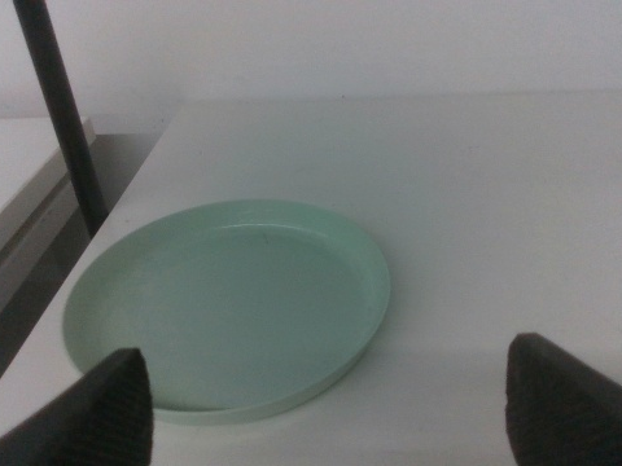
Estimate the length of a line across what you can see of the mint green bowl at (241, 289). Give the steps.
Physical size ≈ 18.2 cm
Edge pixels: (64, 325), (387, 299)
Size in pixels = √((387 − 64)² + (325 − 299)²) = 324 px
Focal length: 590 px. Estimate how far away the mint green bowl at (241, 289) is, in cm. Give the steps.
Depth = focal length × physical size / size in pixels = 590 × 18.2 / 324 = 33.1 cm
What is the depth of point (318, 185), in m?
0.479
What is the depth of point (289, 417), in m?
0.280
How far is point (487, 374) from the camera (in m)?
0.296
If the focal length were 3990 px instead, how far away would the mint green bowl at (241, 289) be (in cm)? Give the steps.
Depth = focal length × physical size / size in pixels = 3990 × 18.2 / 324 = 224.1 cm
